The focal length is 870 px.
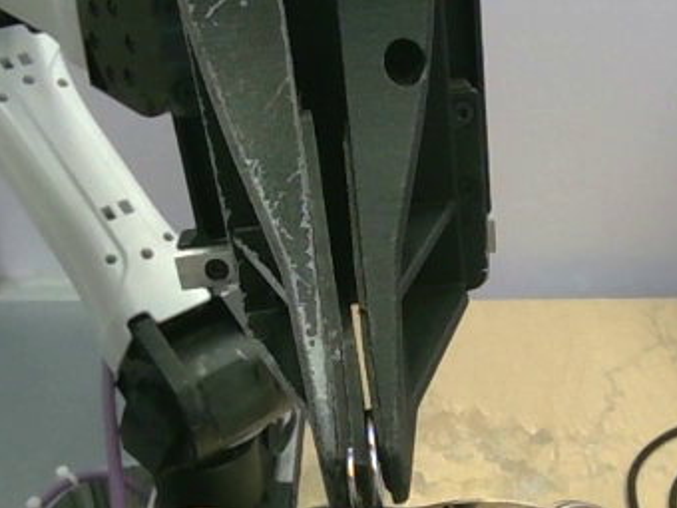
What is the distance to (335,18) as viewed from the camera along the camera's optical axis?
0.168 metres

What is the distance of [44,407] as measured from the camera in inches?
24.49

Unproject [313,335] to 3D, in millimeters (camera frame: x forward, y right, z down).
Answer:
(151, -4, 14)

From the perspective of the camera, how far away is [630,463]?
0.552m

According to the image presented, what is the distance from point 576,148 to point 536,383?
0.660ft

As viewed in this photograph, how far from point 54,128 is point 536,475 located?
356mm

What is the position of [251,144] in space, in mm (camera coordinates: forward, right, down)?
(163, -15, -20)

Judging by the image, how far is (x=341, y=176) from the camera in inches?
6.60

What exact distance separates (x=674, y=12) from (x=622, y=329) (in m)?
0.247

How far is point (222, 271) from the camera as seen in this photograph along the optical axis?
217 millimetres

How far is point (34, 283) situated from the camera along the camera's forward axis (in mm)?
773

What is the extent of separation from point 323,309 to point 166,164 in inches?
24.21

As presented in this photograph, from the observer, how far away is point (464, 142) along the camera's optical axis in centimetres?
19.7

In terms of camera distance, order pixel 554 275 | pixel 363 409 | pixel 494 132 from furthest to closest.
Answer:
pixel 554 275
pixel 494 132
pixel 363 409

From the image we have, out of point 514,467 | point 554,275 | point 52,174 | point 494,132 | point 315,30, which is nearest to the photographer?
point 315,30

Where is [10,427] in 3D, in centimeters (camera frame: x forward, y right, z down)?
(60.6, -22.5, 12.0)

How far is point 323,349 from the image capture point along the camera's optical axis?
0.150 meters

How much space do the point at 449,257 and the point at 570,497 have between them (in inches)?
15.10

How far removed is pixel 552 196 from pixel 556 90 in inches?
3.53

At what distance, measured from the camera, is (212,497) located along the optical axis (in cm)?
47.4

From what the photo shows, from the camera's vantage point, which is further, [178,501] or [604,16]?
[604,16]

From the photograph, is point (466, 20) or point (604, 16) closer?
point (466, 20)

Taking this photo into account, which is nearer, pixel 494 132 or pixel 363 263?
pixel 363 263
